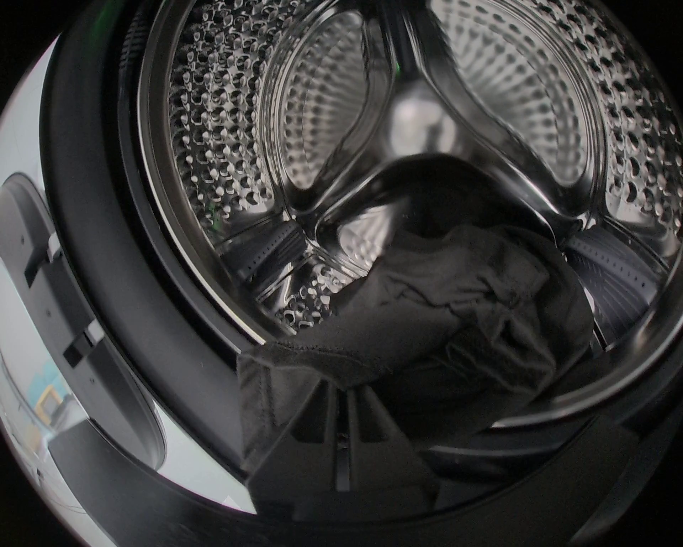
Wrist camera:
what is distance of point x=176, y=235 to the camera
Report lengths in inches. 4.1 in
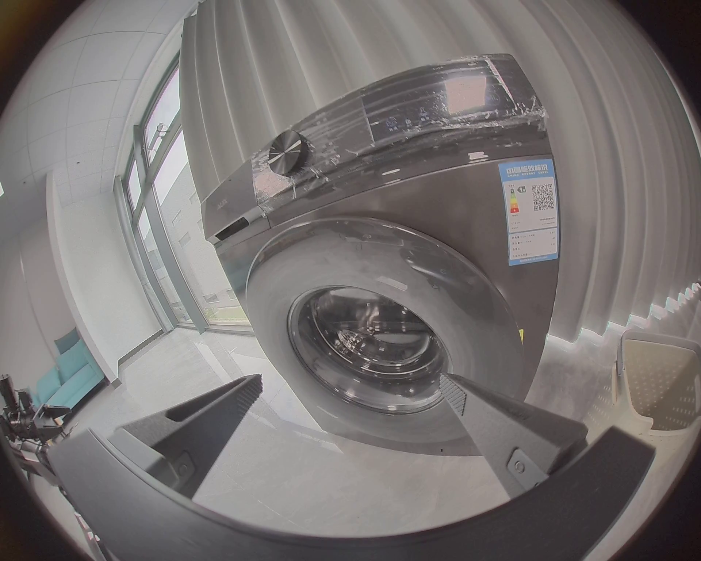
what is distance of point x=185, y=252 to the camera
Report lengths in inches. 65.8 in
